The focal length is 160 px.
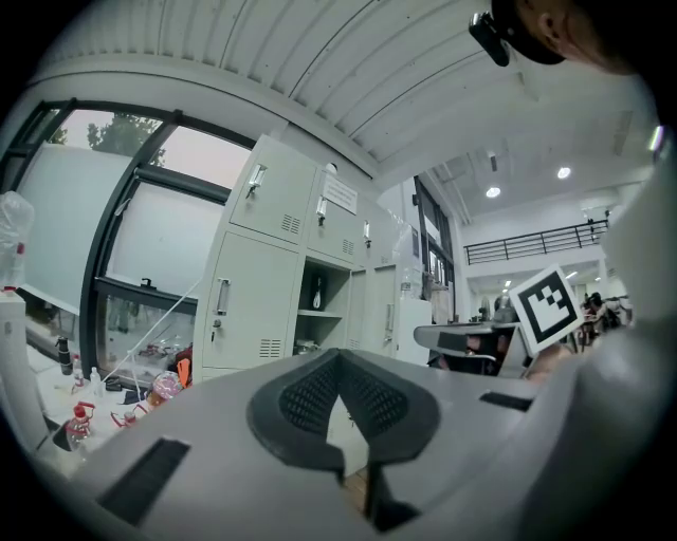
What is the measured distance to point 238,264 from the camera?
453 millimetres

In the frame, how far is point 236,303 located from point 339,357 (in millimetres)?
457

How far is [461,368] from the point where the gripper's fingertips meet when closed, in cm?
18.6

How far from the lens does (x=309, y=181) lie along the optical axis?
2.154ft

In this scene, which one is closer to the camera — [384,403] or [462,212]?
[384,403]

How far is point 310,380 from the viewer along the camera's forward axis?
0.075m

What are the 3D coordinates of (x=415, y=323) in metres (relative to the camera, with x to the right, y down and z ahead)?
(0.515, 0.351, 0.968)

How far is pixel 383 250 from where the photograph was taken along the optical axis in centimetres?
92.9

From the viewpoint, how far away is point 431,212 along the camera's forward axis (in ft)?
13.381

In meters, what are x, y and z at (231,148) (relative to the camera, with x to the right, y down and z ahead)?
(-0.983, -1.140, 1.106)

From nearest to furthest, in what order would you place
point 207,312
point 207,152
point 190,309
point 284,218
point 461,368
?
point 461,368 → point 207,312 → point 284,218 → point 190,309 → point 207,152

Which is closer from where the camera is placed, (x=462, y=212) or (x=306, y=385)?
(x=306, y=385)

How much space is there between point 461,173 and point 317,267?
18.907 feet

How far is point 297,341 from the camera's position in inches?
31.42

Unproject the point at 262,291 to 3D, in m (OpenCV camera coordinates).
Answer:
(-0.242, 0.066, 0.492)

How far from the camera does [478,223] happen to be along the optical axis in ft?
16.211

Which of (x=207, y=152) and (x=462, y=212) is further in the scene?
(x=462, y=212)

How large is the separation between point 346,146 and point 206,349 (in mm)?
1901

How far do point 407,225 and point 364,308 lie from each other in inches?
40.34

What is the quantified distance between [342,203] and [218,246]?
0.580 meters

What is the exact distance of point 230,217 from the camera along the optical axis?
1.468 ft

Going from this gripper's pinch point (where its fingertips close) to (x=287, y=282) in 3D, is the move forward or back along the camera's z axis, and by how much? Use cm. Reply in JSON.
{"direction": "forward", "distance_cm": 43.8}

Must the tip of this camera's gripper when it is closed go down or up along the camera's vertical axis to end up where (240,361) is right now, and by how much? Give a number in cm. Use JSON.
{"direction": "down", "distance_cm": 23.1}

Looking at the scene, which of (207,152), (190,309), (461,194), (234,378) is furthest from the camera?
(461,194)

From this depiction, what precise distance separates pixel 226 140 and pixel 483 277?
7.137 metres

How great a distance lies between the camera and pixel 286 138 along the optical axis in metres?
1.123

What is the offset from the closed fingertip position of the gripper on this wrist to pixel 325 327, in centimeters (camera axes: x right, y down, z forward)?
(-7.3, 25.4, 73.3)
